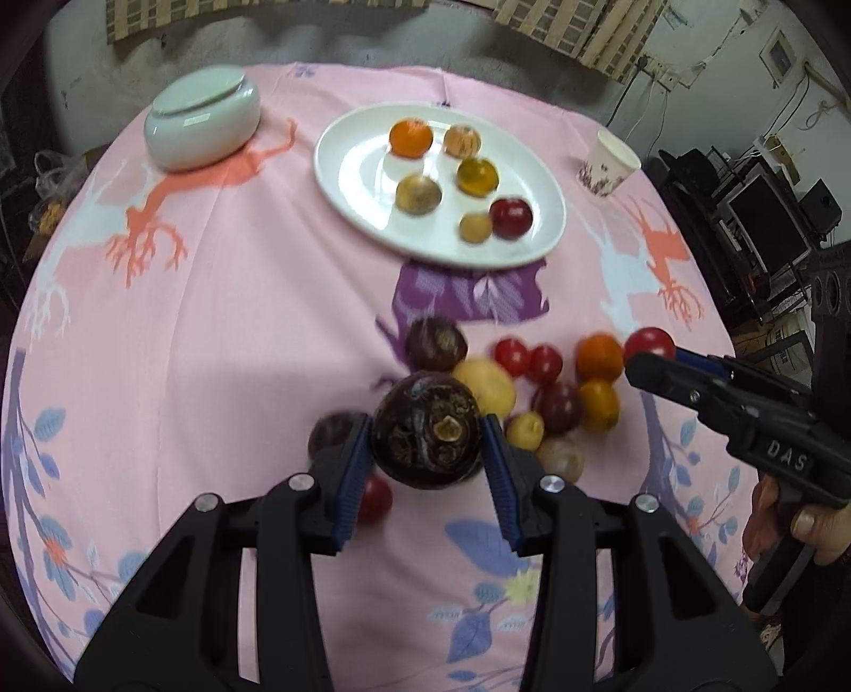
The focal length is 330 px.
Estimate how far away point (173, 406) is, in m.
0.17
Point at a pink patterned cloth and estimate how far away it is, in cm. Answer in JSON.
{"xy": [213, 346], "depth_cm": 19.0}
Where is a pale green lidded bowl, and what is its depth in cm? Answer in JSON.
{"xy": [205, 125], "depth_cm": 20.9}
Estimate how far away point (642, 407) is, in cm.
26.4
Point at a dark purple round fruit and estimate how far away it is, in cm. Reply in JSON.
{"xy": [426, 426], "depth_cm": 10.6}
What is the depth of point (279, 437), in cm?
18.3
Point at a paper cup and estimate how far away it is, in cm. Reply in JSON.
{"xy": [609, 163], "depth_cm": 32.4}
